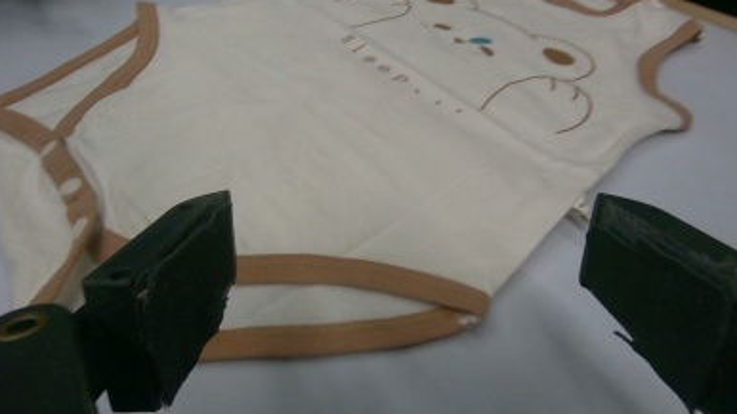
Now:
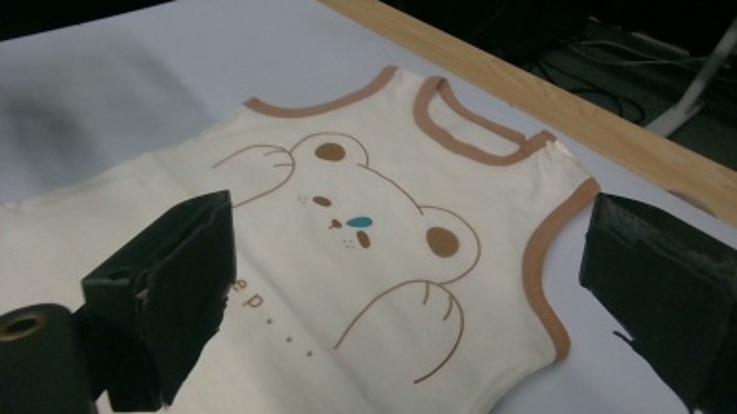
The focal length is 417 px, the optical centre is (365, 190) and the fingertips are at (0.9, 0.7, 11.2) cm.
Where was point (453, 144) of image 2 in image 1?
out of view
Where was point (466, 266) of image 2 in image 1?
[585, 71]
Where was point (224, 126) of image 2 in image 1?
out of view
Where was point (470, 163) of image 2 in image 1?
[572, 12]
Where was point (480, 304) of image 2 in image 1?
[604, 92]
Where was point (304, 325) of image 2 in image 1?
[450, 94]
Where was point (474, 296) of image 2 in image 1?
[597, 88]
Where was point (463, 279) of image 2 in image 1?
[584, 78]
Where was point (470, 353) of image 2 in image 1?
[603, 118]
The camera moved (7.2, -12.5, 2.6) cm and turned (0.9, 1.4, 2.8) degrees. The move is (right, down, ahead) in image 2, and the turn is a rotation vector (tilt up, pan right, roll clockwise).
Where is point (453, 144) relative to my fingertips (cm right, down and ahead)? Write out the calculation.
In image 1: out of view, so can't triangulate
Depth by eye ≈ 32.4 cm
Right of the camera = (x - centre x) × depth / focal length = (453 - 365) × 32.4 / 417 = 6.8 cm
Down from the camera = (y - centre y) × depth / focal length = (144 - 190) × 32.4 / 417 = -3.6 cm
From the fingertips = (right, down, depth) - fingertips = (6.8, -3.6, 32.4) - (0.9, 0.7, 11.2) = (5.9, -4.3, 21.2) cm
Between the fingers? no
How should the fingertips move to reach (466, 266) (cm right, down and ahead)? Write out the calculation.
In image 1: (585, 71)
Lens distortion: small
Corrected for the turn = (585, 71) rotated by (-0.9, -1.4, -2.8) degrees = (565, 69)
Disparity in y = 69 - 266 = -197 px
Pixels from centre = 69 - 190 = -121 px
Depth = (focal length × move down - pixels from centre × move ahead) / disparity = (417 × (-12.5) - (-121) × 2.6) / (-197) = (-5212.5 - (-314.6)) / (-197) = -4897.9 / (-197) = 24.9 cm
Right of the camera = (x - centre x) × depth / focal length = (466 - 365) × 24.9 / 417 = 6.0 cm
Down from the camera = (y - centre y) × depth / focal length = (266 - 190) × 24.9 / 417 = 4.5 cm
From the fingertips = (right, down, depth) - fingertips = (6.0, 4.5, 24.9) - (0.9, 0.7, 11.2) = (5.1, 3.8, 13.7) cm
Between the fingers? no
